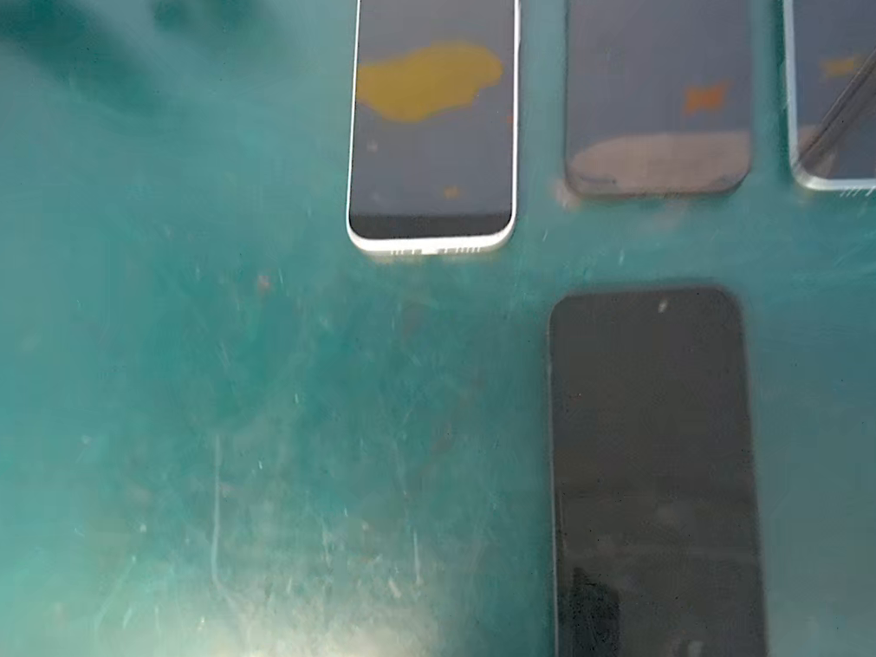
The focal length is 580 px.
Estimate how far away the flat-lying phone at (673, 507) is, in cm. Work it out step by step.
Actual size ≈ 7.1 cm
Edge pixels: (553, 511), (756, 505)
Size in the image = sqrt((756 - 553)^2 + (511 - 505)^2) = 203 px
Depth = focal length * actual size / size in the image = 580 * 7.1 / 203 = 20.3 cm
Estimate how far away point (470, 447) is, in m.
0.230
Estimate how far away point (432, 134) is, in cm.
25.2
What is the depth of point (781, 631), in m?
0.203
